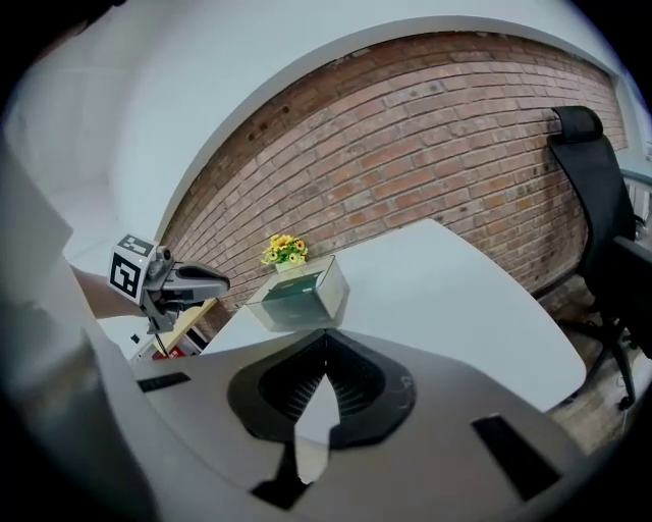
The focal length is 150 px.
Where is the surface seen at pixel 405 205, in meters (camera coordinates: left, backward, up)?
(-0.292, -0.522, 0.192)

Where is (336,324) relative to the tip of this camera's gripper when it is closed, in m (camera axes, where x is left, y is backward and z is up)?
(-0.024, -0.165, -0.072)

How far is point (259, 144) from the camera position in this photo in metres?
0.543

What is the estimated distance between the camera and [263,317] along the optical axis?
0.318m

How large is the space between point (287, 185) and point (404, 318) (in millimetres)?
617

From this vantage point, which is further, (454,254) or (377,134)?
(377,134)

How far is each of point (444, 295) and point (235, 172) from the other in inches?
34.79

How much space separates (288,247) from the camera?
578 mm

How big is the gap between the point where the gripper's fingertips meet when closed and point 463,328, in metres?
0.195

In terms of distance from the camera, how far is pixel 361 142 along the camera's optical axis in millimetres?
466

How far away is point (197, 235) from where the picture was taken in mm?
872

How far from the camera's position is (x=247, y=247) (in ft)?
2.602

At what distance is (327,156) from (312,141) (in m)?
0.086

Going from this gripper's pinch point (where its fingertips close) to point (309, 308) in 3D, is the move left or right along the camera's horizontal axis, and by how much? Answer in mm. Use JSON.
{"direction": "left", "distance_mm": 25}

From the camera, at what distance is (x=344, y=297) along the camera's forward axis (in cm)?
35.0

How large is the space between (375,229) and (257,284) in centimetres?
75.2

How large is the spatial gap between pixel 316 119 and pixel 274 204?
0.384 meters

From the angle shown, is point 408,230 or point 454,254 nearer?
point 454,254

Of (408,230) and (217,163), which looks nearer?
(408,230)

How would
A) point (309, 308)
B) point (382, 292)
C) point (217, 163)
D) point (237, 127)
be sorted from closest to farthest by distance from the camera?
point (309, 308) < point (382, 292) < point (237, 127) < point (217, 163)

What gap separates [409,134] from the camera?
1.352ft

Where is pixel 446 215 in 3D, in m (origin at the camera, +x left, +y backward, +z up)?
(-0.455, -0.493, 0.159)

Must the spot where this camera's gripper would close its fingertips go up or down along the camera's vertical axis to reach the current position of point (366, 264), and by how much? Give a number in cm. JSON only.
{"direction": "up", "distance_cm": 3.2}

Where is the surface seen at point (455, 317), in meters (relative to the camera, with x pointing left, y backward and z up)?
(-0.182, -0.173, -0.085)

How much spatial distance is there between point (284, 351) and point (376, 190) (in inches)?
22.78

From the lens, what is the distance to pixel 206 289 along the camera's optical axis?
0.194 m

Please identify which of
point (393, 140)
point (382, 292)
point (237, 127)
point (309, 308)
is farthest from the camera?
point (237, 127)
